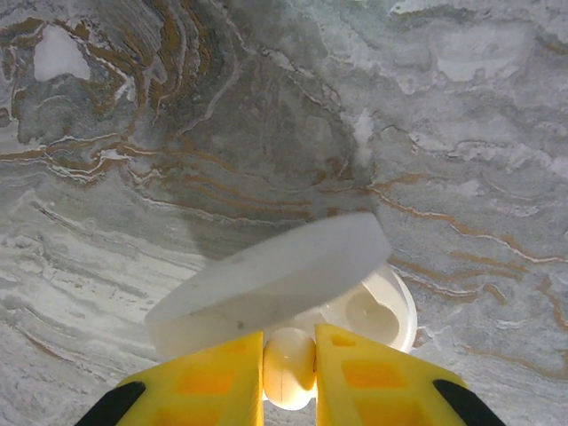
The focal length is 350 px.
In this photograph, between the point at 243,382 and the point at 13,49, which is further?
the point at 13,49

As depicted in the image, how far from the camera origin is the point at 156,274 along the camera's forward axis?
0.125 metres

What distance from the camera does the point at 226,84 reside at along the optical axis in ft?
0.357

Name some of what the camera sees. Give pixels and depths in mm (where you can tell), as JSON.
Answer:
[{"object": "marble tabletop", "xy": [461, 132], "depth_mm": 100}, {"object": "open charging case", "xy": [383, 312]}]

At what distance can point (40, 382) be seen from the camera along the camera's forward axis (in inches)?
5.68

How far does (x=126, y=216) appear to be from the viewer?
12.3cm

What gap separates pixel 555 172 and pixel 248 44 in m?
0.097

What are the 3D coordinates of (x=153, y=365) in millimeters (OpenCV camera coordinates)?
(-51, 59, 133)

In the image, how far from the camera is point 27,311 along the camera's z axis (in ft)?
0.455

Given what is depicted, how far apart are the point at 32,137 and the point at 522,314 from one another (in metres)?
0.176

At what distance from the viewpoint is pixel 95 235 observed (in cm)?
12.7

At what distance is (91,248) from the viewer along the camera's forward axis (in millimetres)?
128

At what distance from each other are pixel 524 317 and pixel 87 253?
0.494 ft

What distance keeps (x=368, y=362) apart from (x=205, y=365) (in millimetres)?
34

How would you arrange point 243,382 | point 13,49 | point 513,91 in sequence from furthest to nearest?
point 13,49
point 513,91
point 243,382

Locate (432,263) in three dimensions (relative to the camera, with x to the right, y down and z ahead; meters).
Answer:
(0.046, 0.016, 0.108)

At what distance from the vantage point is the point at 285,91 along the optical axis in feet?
0.349

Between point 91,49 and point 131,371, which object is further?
point 131,371
